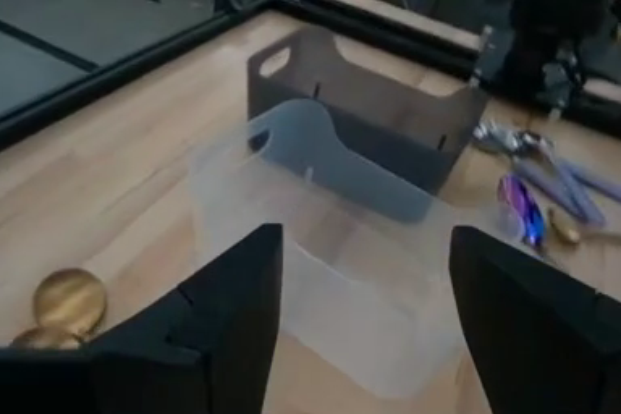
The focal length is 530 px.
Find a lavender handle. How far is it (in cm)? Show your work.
Pixel: (558, 196)
Edge pixels: (515, 160), (579, 209)
Apparent size = sqrt((579 - 515)^2 + (209 - 160)^2) = 81 px
Real size ≈ 7.9 cm
Distance = focal length * real size / apparent size = 530 * 7.9 / 81 = 51.7 cm
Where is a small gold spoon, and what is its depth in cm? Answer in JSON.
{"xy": [573, 236], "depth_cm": 45.9}
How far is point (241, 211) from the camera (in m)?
0.42
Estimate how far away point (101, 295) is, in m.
0.32
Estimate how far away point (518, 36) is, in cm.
65.4
